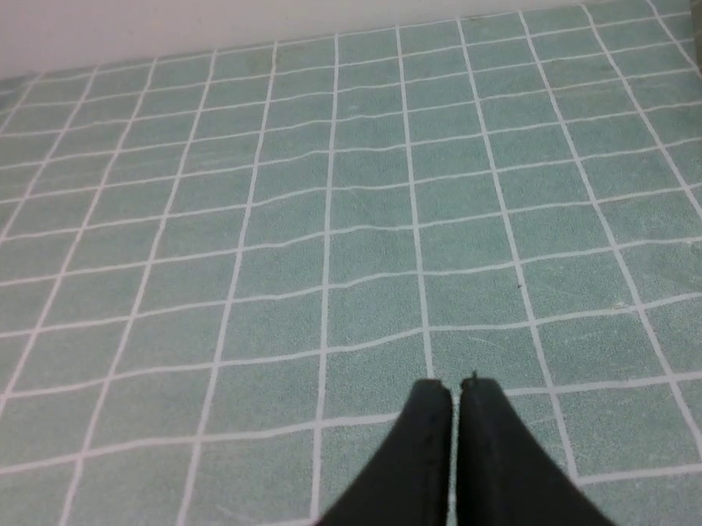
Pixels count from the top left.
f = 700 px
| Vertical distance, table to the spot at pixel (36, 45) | 0.020m |
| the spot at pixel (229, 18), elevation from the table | 0.022m |
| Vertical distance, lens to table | 0.234m |
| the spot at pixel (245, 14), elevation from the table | 0.023m |
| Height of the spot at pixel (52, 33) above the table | 0.028m |
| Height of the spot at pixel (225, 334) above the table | 0.000m |
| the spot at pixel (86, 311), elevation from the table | 0.000m |
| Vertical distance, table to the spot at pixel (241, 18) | 0.020m |
